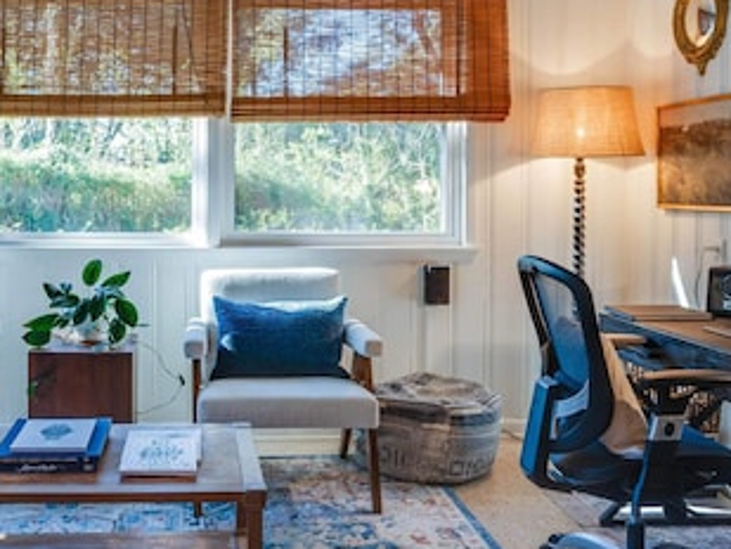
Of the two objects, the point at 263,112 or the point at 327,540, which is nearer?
the point at 327,540

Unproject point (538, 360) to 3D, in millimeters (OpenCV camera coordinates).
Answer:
(784, 391, 4124)

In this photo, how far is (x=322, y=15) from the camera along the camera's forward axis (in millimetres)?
3764

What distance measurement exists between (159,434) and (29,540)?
50 centimetres

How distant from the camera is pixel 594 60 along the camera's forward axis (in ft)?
13.3

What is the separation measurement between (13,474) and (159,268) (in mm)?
1737

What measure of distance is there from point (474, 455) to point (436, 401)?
0.25m

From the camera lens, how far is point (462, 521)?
10.3ft

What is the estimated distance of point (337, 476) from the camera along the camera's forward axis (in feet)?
11.5

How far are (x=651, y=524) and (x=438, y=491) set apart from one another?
743 mm

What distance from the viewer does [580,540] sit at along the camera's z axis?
8.83 feet

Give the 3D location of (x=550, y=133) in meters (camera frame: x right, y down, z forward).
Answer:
(0.79, -0.62, 3.74)

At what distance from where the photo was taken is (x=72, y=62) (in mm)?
3560

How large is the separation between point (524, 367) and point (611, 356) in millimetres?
1725

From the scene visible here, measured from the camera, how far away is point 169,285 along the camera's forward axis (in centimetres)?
374

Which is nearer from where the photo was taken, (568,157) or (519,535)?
(519,535)

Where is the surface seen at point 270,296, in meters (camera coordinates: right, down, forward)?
(-0.41, 0.09, 3.53)

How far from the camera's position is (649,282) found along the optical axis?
4.08 meters

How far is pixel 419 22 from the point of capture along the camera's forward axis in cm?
384

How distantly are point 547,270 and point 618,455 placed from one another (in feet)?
1.70

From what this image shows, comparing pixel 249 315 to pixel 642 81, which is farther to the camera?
pixel 642 81
